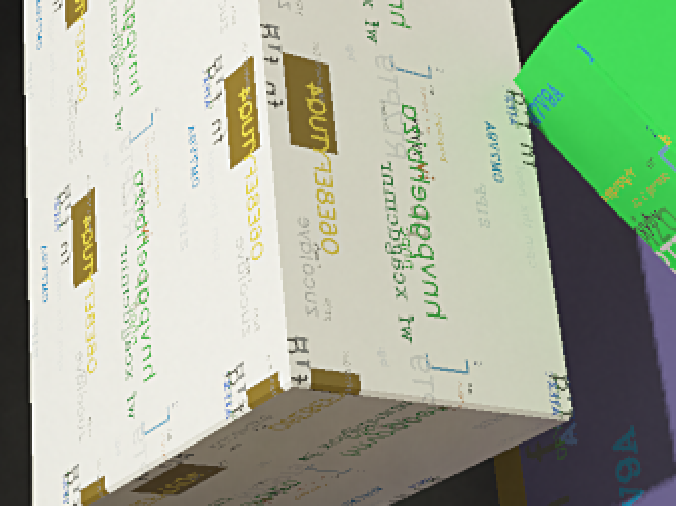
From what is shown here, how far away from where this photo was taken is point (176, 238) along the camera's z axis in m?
0.35

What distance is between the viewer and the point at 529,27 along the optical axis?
0.52 meters

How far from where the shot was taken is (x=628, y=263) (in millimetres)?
401

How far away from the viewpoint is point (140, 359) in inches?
13.78

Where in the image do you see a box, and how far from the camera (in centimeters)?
[273,109], 32.6 centimeters

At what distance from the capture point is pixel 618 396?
39.7cm

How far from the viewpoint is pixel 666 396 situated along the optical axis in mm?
385

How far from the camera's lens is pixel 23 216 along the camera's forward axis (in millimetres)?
514
